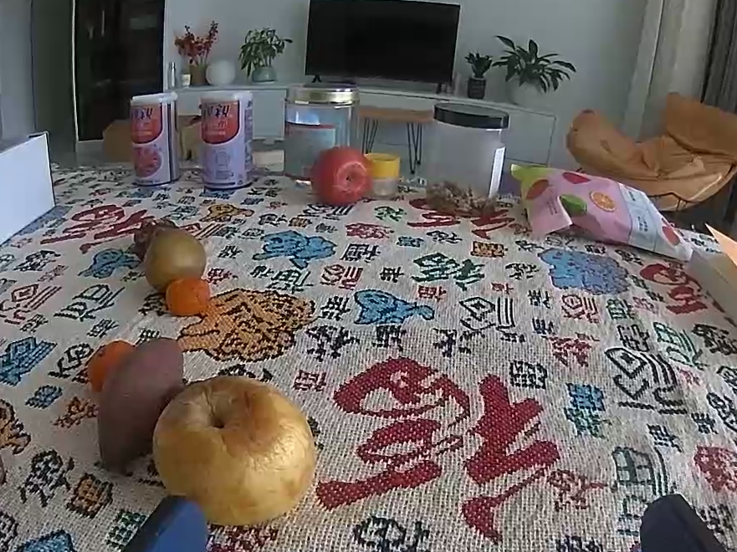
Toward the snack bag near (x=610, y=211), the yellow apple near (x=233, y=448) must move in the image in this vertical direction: up.
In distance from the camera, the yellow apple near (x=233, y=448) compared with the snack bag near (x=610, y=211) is closer.
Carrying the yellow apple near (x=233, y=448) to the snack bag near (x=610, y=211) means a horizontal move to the right in the frame.
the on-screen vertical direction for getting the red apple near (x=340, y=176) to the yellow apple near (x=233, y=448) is down
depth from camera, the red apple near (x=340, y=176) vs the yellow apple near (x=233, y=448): farther
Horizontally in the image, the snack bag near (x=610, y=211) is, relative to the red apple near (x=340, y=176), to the right.
